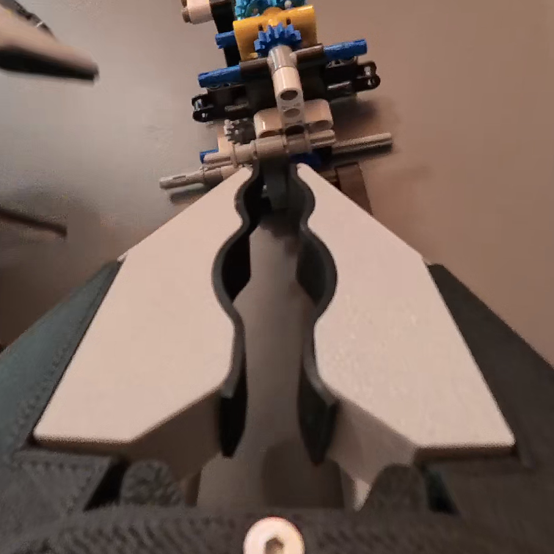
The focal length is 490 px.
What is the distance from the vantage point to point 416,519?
0.185 ft

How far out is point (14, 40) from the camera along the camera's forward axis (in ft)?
0.423

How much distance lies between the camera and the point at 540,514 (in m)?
0.061

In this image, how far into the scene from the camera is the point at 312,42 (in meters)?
0.141

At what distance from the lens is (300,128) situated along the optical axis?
0.141 m

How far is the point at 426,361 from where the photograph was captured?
0.253ft

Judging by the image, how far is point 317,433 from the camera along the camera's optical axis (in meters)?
0.082

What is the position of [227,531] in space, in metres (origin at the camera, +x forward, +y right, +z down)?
(0.055, -0.005, 0.026)

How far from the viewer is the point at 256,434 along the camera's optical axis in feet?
0.513

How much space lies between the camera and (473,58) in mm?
184
